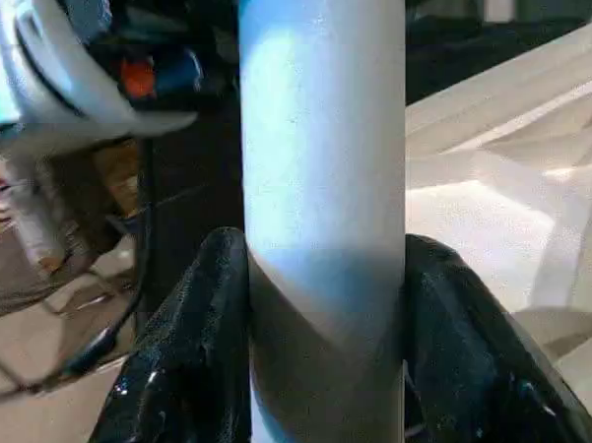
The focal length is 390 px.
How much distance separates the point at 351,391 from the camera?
3.44 inches

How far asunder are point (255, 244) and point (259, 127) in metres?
0.027

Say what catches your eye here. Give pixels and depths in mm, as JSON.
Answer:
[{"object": "leg", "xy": [321, 178], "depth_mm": 83}]

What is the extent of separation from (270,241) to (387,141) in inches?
1.36

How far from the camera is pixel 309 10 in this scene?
0.083 metres

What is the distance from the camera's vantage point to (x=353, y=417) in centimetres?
8.8

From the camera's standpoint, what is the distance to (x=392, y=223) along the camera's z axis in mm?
89

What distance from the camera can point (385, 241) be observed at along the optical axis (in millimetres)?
88

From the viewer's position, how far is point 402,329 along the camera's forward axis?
0.092 metres

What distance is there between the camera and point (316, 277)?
8.5 cm

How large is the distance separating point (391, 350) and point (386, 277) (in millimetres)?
18

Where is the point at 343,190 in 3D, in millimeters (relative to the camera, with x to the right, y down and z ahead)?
(10, -7, 84)

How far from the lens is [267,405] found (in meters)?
0.093

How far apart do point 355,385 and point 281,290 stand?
0.089 ft

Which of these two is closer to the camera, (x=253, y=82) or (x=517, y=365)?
(x=517, y=365)

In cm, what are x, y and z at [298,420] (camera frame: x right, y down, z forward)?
(0.1, 4.6, 8.9)
